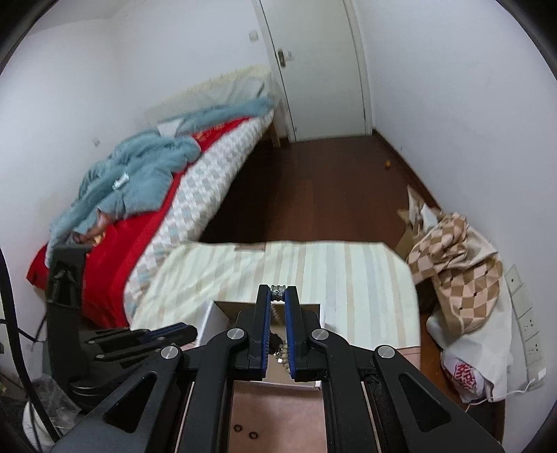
Input: Estimate depth: point <337, 148>.
A: 1.0m B: 1.9m
Output: B
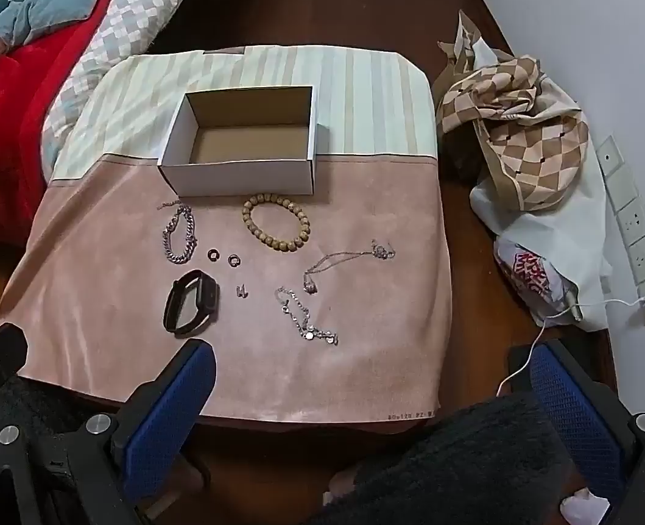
Input: Estimate depth: point <486, 50>.
A: 0.9m B: 1.6m
Output: A
